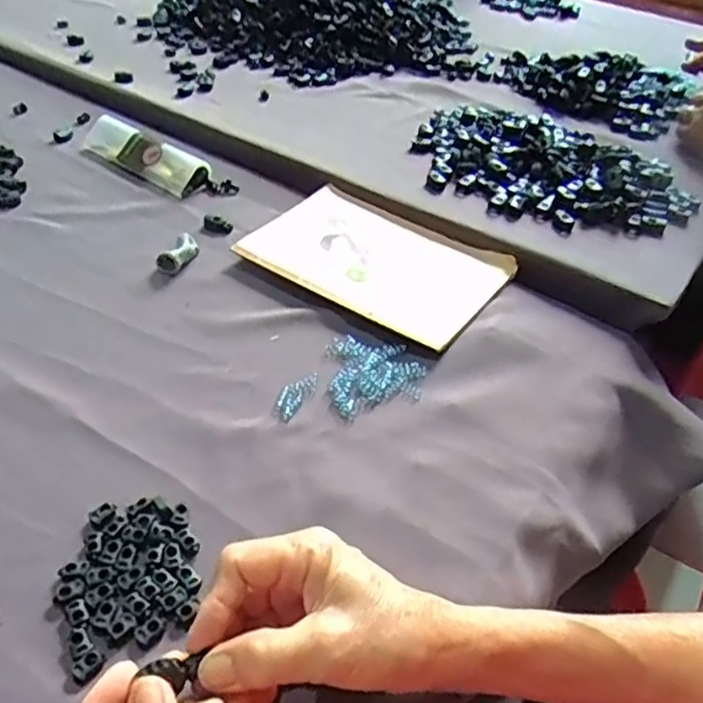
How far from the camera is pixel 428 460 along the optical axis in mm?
418

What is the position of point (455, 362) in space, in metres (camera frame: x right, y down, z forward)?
(0.078, 0.008, 0.487)

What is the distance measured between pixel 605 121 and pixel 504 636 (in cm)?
67.2

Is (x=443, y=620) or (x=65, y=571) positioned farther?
(x=65, y=571)

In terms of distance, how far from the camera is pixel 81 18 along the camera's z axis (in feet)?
3.219

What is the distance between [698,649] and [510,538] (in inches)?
4.26

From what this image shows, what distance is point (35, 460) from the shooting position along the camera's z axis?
1.344 feet

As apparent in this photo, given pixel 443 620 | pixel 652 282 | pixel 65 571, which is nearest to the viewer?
pixel 443 620

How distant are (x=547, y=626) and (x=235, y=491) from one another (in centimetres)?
19.3

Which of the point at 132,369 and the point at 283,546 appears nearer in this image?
the point at 283,546

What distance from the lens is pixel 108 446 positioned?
42.1 cm

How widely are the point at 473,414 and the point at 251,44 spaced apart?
692 mm

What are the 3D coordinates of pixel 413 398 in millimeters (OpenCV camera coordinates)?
(44, 33, 464)

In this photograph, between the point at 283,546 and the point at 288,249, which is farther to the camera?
the point at 288,249

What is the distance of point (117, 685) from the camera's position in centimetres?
27.1

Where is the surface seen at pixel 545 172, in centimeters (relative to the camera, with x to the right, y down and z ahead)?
(19.4, -17.9, 65.2)

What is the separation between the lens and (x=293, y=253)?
0.569m

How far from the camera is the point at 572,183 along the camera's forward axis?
2.075ft

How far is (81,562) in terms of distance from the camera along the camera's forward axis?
1.169 ft

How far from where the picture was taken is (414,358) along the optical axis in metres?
0.489

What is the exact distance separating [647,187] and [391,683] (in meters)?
0.550

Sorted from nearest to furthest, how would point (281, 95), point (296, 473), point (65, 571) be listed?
point (65, 571)
point (296, 473)
point (281, 95)

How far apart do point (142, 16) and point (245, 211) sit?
1.861ft
